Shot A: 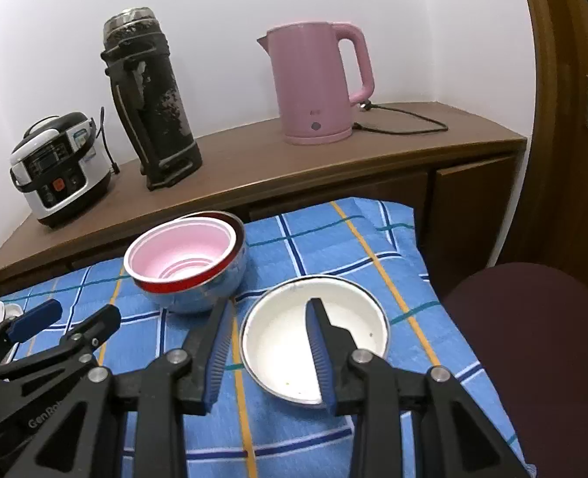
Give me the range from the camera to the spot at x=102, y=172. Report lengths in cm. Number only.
43.4
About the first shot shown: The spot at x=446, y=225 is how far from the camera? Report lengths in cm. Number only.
50.2
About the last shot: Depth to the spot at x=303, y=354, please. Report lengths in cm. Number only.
20.7
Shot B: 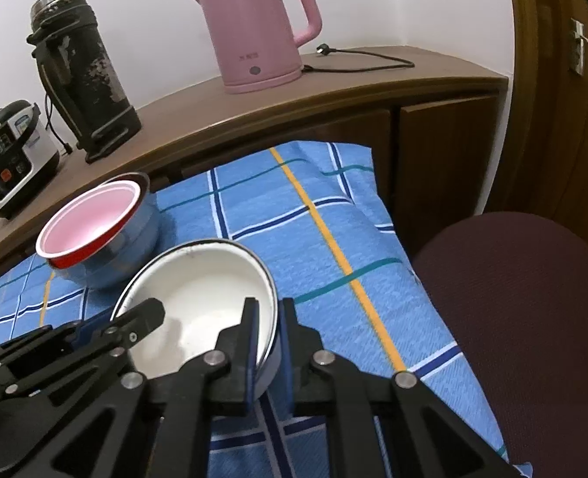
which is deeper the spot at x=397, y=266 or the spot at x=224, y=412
spot at x=397, y=266
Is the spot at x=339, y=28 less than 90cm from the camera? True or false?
true
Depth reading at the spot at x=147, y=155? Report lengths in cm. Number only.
29.3
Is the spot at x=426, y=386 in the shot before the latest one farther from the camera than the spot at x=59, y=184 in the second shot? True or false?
false
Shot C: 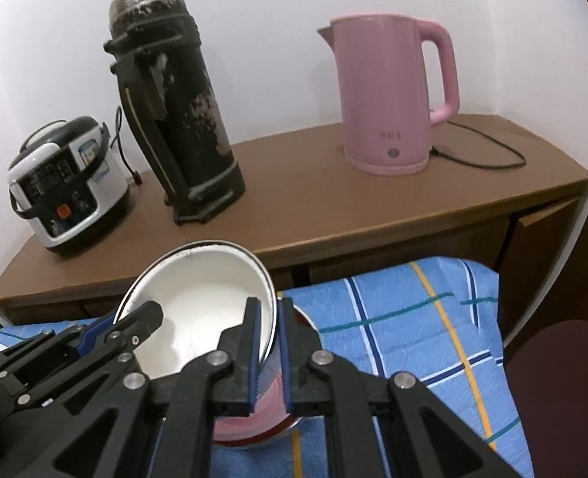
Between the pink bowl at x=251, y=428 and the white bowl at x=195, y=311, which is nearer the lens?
pink bowl
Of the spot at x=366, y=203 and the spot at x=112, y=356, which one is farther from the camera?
spot at x=366, y=203
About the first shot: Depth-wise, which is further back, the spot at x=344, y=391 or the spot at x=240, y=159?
spot at x=240, y=159
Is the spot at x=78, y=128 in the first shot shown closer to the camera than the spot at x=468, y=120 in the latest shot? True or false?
true
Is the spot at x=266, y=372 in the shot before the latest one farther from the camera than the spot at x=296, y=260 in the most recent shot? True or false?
false
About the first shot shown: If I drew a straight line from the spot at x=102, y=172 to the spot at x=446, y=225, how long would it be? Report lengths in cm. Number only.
72.7
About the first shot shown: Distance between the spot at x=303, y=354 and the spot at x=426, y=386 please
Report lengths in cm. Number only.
15.0
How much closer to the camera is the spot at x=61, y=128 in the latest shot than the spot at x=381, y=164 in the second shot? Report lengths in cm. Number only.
16.4
